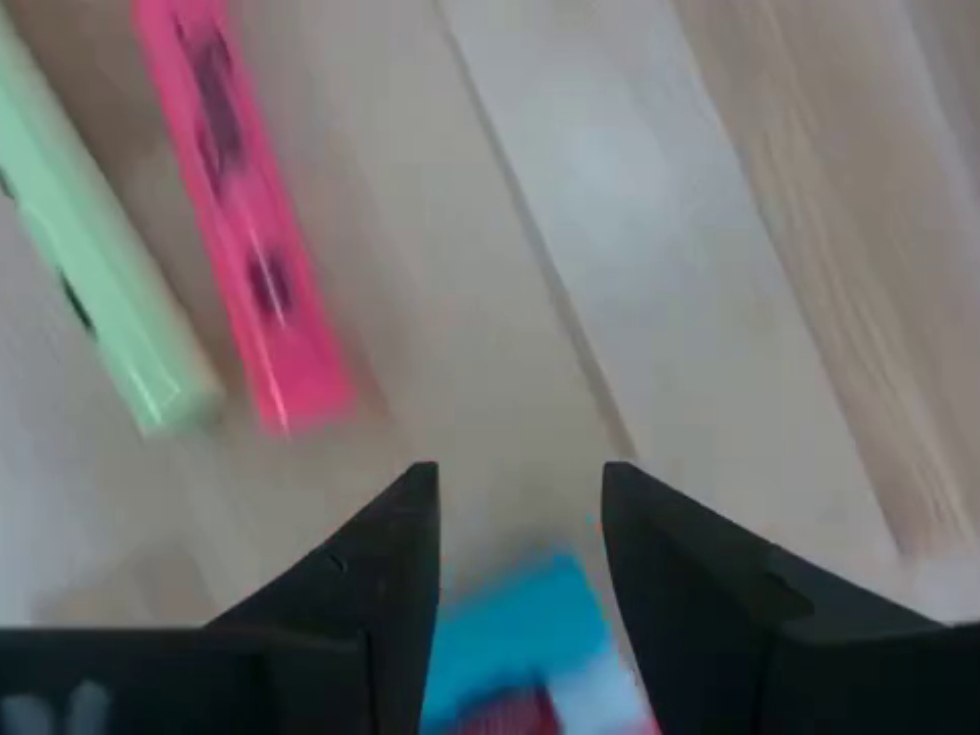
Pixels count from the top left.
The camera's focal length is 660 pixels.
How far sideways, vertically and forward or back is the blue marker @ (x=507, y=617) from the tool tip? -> 0.1 cm to the left, 3.8 cm down, 1.3 cm forward
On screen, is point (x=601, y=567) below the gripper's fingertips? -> yes
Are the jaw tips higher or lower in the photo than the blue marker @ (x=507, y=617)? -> higher
